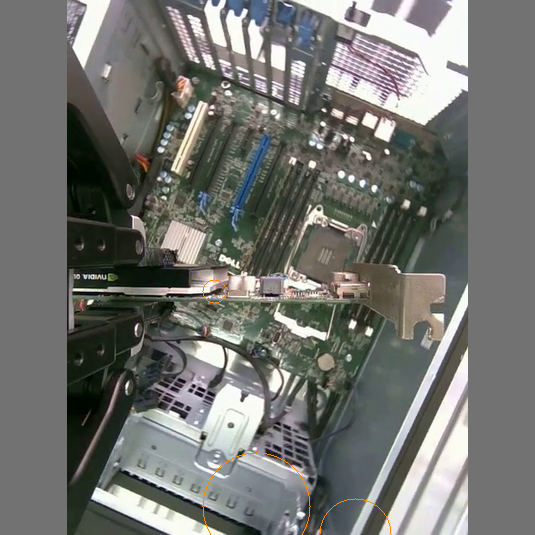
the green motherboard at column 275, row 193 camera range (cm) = 38
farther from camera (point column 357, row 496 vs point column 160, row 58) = point column 160, row 58
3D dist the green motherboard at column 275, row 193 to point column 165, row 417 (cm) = 26
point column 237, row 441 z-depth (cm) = 31
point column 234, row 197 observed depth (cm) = 39
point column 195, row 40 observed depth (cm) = 33
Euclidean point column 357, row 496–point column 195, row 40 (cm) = 44
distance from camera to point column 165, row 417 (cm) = 32
